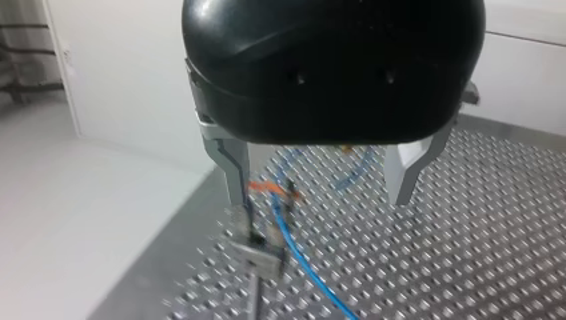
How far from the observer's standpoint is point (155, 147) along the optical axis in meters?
1.641

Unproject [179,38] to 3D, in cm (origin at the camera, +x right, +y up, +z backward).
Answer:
(-35.2, 43.2, -134.3)

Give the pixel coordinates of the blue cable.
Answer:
(299, 260)

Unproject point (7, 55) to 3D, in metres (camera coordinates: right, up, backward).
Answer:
(-1.226, 0.500, -1.783)

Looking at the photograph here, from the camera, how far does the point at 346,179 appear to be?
0.500m

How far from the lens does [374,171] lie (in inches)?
20.49

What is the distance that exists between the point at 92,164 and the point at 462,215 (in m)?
1.510

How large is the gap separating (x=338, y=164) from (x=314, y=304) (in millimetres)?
220

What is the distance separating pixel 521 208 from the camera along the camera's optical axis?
488 millimetres

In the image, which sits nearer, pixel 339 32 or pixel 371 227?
pixel 339 32

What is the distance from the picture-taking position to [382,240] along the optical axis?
419 millimetres

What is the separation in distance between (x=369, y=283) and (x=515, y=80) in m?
0.888

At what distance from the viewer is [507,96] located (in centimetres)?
105.2

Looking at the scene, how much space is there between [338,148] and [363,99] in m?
0.472

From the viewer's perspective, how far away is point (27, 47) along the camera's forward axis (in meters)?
1.773

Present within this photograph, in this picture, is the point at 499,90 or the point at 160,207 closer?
the point at 499,90

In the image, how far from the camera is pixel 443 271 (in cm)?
39.3

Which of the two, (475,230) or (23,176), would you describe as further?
(23,176)
